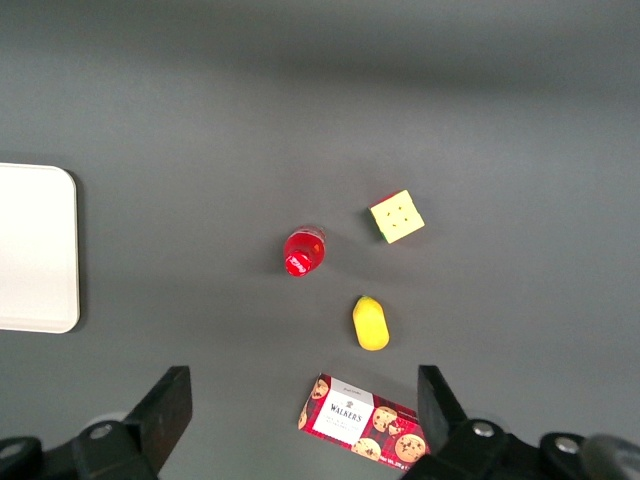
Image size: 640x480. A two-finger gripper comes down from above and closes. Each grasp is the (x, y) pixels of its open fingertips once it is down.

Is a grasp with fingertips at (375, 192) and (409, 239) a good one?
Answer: Yes

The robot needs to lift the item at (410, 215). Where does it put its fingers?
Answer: [[370, 228], [417, 202]]

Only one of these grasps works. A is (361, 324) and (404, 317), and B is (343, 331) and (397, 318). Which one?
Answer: B

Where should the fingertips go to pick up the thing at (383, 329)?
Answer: [[348, 326], [390, 316]]

